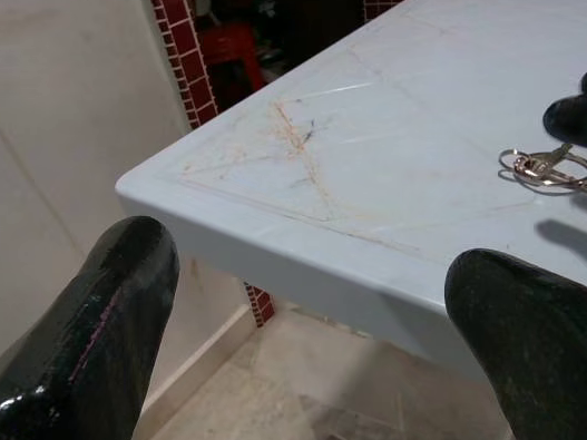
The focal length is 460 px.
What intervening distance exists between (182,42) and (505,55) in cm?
53.5

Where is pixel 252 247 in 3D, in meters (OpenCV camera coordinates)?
(-0.025, 0.016, 0.269)

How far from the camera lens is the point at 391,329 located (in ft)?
0.75

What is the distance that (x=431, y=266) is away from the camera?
22.3 centimetres

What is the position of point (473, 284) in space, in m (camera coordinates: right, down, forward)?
(0.038, 0.014, 0.095)

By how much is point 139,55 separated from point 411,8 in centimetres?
43.2

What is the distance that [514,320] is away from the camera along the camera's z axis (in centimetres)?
8.0

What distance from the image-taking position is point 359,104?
39.6 cm

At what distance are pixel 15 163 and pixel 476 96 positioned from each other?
0.61 m

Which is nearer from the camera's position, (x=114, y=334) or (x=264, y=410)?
(x=114, y=334)

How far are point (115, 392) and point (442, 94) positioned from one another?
14.81 inches

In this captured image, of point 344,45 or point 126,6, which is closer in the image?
point 344,45

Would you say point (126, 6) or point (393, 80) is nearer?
point (393, 80)

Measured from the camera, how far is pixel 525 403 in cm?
7.7

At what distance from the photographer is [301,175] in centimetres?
31.6

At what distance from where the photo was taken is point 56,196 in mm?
692

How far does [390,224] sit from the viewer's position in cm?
25.6
